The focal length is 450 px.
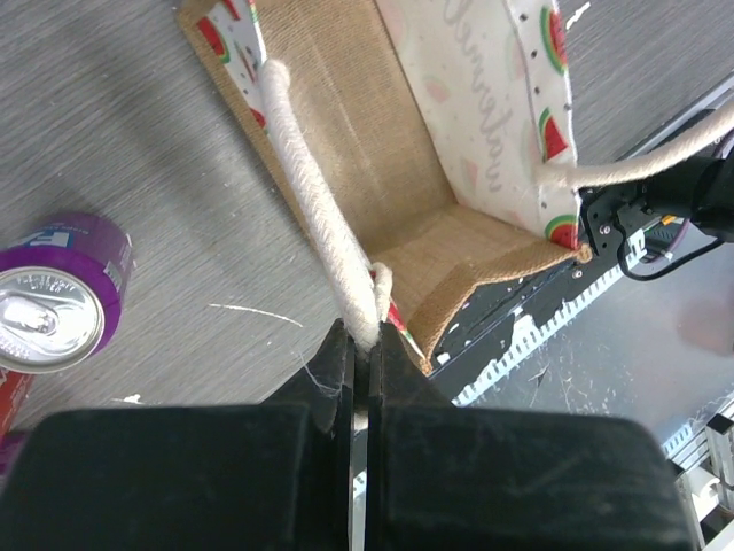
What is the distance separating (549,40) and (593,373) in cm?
46.4

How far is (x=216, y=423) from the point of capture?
33mm

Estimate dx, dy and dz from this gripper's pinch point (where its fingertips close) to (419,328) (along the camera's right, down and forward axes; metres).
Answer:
(0.031, 0.011, 0.100)

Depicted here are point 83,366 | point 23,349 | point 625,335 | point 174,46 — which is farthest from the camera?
point 625,335

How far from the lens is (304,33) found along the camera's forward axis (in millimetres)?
306

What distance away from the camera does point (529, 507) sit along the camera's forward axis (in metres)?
0.03

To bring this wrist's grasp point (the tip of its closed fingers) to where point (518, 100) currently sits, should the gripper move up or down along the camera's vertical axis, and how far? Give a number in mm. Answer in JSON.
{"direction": "up", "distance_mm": 114}

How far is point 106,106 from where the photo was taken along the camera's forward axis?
0.28m

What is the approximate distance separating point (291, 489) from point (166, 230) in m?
0.32

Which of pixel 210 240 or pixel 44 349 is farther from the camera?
pixel 210 240

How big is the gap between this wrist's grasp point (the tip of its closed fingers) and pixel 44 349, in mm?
166

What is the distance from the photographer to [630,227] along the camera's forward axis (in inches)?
19.46

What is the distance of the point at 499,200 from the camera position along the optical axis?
31.1 cm

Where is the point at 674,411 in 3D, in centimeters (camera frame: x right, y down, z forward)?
(46.2, 20.1, 66.7)

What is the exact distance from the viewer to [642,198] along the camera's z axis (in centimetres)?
48.0

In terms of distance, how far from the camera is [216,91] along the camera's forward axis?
1.007 feet

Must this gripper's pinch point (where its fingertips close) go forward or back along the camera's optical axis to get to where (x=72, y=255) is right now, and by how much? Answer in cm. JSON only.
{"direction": "forward", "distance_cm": 6.7}

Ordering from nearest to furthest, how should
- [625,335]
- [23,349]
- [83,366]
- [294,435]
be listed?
[294,435] < [23,349] < [83,366] < [625,335]

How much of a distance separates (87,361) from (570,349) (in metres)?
0.49

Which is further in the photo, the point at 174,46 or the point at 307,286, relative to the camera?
the point at 307,286

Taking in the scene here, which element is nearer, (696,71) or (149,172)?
(149,172)

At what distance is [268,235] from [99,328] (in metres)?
0.16

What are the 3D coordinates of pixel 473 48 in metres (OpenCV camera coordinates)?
(0.061, -0.131, 0.255)

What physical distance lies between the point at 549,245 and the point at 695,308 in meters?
0.47

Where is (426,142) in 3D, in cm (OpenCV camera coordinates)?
(4.7, -10.8, 36.1)

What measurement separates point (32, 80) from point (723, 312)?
2.674 ft

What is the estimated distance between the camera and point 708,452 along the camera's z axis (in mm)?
743
